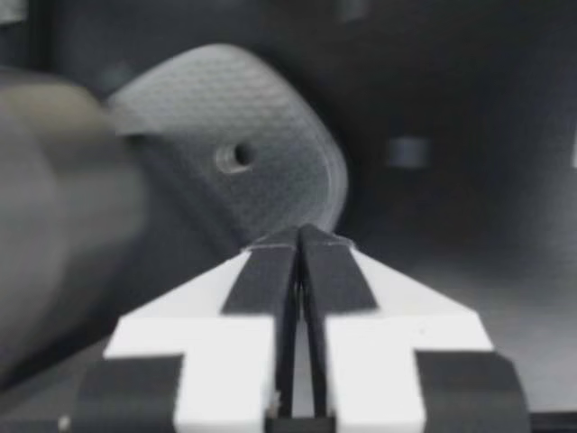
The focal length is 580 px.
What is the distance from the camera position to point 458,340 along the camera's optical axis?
6.3 centimetres

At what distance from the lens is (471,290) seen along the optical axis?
180 mm

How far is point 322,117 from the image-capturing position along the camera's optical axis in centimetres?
18.6

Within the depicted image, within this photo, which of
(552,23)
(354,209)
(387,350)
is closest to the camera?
(387,350)

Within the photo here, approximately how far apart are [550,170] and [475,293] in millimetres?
44

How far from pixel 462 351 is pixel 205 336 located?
0.028 m

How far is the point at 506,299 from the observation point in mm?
176

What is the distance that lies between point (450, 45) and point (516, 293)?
0.077 metres

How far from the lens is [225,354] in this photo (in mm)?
61

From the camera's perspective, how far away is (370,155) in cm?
18.2

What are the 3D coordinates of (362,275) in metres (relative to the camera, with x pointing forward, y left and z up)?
(0.083, -0.008, -0.009)

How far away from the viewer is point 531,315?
175 mm

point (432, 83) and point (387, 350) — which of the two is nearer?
point (387, 350)

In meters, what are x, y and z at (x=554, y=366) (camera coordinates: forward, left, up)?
(0.176, -0.076, -0.047)

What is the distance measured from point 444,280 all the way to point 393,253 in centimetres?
1.8

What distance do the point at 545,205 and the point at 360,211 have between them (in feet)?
0.183

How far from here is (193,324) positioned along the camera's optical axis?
0.066 metres

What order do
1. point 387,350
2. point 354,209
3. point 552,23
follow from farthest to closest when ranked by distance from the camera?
point 354,209
point 552,23
point 387,350

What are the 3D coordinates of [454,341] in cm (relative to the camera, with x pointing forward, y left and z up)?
(6.3, -1.6, -1.4)

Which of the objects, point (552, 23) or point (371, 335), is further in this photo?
point (552, 23)

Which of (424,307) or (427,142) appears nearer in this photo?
(424,307)

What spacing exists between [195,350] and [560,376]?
0.149 m

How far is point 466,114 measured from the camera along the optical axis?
0.169 metres
